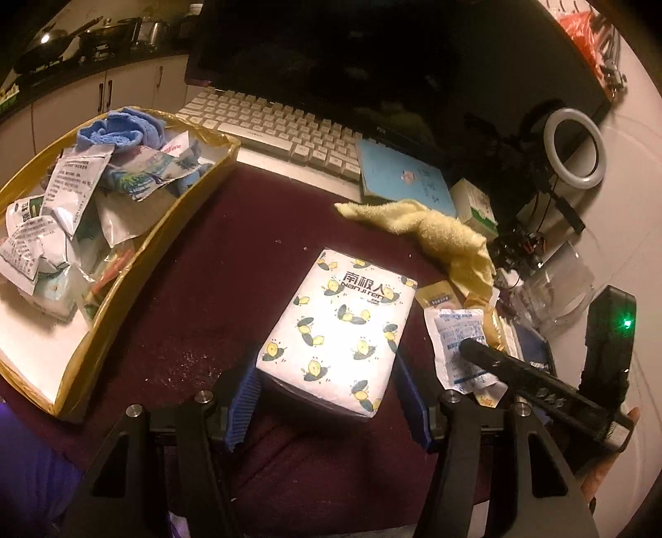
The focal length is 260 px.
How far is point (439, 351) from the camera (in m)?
0.209
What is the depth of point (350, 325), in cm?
11.4
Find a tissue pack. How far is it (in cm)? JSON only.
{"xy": [329, 350], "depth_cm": 10.7}
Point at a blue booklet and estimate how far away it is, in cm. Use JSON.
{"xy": [392, 176], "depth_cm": 33.9}
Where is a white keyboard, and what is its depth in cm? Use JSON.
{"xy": [293, 135], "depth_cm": 31.7}
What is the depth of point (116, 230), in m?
0.123
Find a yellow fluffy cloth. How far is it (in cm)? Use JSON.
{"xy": [444, 238], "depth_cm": 27.7}
